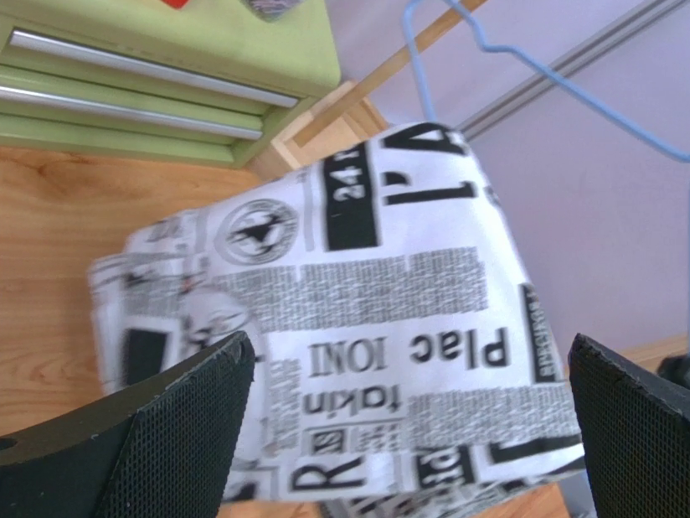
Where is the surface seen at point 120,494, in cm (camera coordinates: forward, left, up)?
(8.5, 3.4, -3.6)

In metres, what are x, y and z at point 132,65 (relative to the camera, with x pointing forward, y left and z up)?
(0.438, 0.159, 0.146)

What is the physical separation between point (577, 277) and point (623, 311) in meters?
0.096

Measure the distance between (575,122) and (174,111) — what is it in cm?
67.5

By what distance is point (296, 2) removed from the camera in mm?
470

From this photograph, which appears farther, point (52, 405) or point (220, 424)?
point (52, 405)

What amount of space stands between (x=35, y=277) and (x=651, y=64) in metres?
0.867

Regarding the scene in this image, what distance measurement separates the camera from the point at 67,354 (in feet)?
1.492

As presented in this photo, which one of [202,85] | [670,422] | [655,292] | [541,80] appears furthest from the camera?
[541,80]

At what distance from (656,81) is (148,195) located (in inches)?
29.59

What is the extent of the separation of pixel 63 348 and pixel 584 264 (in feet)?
2.502

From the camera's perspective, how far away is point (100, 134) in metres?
0.529

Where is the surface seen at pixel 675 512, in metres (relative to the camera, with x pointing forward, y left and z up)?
(0.081, -0.054, -0.041)

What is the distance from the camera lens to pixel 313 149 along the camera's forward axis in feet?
2.459

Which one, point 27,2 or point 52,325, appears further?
point 52,325

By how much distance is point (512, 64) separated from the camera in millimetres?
880

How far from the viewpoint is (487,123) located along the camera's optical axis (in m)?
1.005

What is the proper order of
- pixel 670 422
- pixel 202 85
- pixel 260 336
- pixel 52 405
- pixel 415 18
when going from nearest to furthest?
pixel 670 422 < pixel 260 336 < pixel 52 405 < pixel 202 85 < pixel 415 18

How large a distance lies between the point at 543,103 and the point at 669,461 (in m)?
0.960

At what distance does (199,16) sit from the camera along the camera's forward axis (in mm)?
428

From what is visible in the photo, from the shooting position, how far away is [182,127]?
542 mm

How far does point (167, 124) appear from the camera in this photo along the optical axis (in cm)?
52.6

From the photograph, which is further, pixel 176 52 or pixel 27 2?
pixel 176 52
